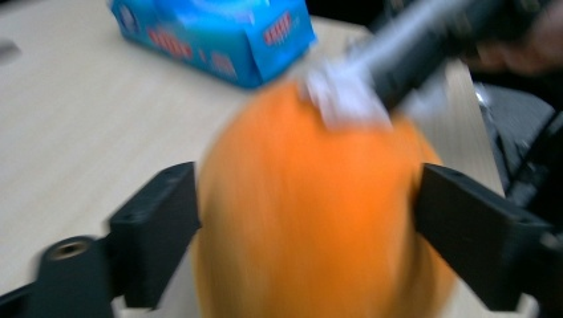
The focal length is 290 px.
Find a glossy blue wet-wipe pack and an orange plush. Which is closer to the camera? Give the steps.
Glossy blue wet-wipe pack: at (241, 39), depth ≈ 25.2 cm
Orange plush: at (310, 249), depth ≈ 8.9 cm
Depths: 8.9 < 25.2
Answer: orange plush
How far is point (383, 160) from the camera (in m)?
0.105
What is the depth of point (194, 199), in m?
0.088
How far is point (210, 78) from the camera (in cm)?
30.1
